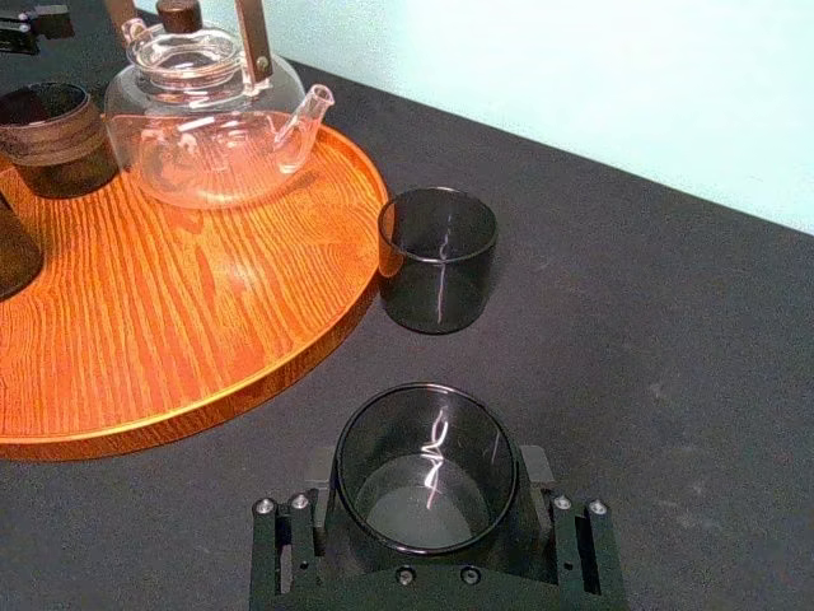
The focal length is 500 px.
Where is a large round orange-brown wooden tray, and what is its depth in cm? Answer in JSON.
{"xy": [165, 318], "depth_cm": 29.4}
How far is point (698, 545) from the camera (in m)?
0.214
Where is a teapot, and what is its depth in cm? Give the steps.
Position in the image: (205, 130)
Edges: (219, 28), (219, 206)
Apparent size = 206 - 28 = 178 px
Real size ≈ 11.8 cm
Depth = focal length * real size / apparent size = 500 * 11.8 / 178 = 33.1 cm
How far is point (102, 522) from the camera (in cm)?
21.7
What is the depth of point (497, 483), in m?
0.190
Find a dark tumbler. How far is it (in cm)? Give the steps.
Position in the image: (436, 232)
Edges: (437, 187), (437, 332)
Apparent size = 332 - 187 = 145 px
Real size ≈ 8.6 cm
Depth = focal length * real size / apparent size = 500 * 8.6 / 145 = 29.7 cm
